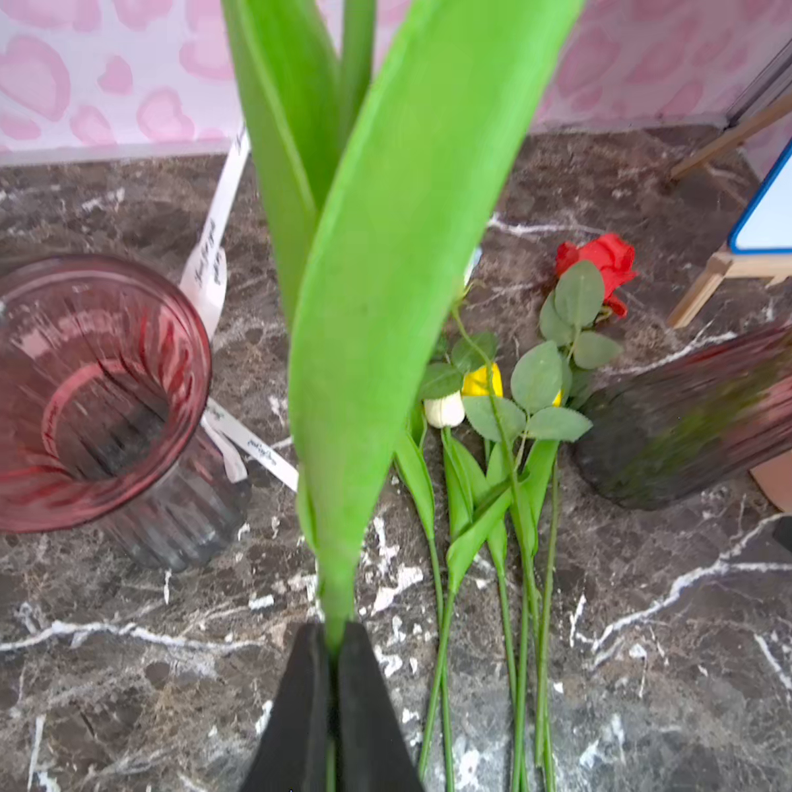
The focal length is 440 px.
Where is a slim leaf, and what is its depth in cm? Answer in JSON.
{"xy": [538, 372], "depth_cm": 37.8}
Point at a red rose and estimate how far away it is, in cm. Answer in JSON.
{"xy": [608, 251], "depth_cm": 41.3}
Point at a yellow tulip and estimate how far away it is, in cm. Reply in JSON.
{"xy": [476, 381], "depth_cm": 38.4}
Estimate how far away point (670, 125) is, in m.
0.588
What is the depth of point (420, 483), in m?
0.353
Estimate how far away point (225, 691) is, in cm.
30.6
